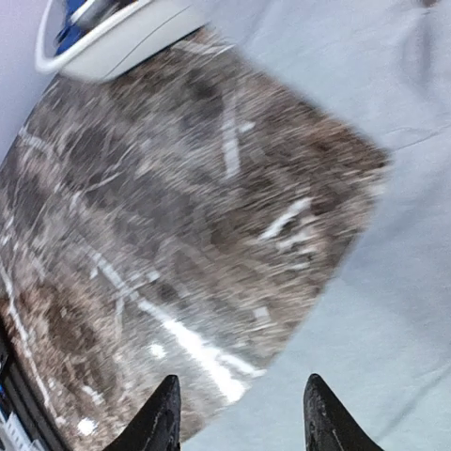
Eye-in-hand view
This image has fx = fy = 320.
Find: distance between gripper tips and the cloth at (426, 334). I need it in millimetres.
About 134mm.

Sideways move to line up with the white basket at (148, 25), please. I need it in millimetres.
88mm left.

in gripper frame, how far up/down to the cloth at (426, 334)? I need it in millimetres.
44mm down.

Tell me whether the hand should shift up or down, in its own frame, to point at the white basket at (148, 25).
Up.

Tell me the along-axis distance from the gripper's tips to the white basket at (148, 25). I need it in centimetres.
About 24.6cm.

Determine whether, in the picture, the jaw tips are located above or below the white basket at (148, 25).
Below.

